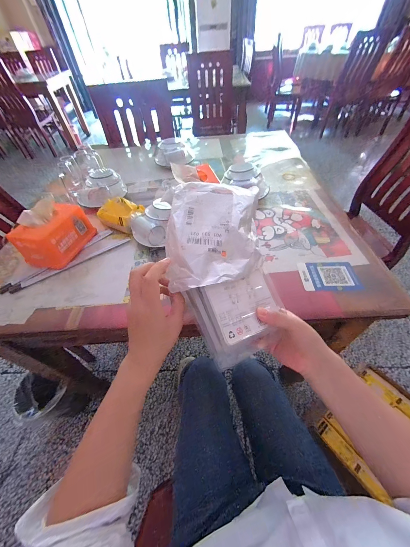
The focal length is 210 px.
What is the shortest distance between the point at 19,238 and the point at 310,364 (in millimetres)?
637

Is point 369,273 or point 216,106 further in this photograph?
point 216,106

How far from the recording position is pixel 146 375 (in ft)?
0.94

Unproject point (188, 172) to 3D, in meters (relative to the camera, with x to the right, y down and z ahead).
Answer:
(-0.048, -0.291, 0.605)

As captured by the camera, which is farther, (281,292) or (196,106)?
(196,106)

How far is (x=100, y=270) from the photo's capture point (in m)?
0.51

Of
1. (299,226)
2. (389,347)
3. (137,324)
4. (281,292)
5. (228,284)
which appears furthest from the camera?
(389,347)

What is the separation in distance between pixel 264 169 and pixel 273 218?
0.987 feet

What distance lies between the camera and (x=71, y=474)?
0.24 m

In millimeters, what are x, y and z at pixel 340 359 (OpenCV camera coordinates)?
(197, 125, 305)

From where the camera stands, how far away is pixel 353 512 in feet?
0.77

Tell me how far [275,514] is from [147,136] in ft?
4.34

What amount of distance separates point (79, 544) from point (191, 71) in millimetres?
2218

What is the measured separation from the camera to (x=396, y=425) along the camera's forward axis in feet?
0.94

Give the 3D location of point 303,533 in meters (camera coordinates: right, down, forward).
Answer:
(0.107, 0.281, 0.227)

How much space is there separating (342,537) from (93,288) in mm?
532

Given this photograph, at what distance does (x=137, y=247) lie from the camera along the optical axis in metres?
0.56

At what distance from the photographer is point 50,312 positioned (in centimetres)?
43.8

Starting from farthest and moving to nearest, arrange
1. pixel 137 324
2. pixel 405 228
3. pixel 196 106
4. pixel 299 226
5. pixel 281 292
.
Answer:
pixel 196 106, pixel 405 228, pixel 299 226, pixel 281 292, pixel 137 324

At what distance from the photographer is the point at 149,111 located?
39.55 inches

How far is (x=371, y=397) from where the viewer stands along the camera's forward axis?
0.970 ft

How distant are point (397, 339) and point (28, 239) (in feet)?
5.28
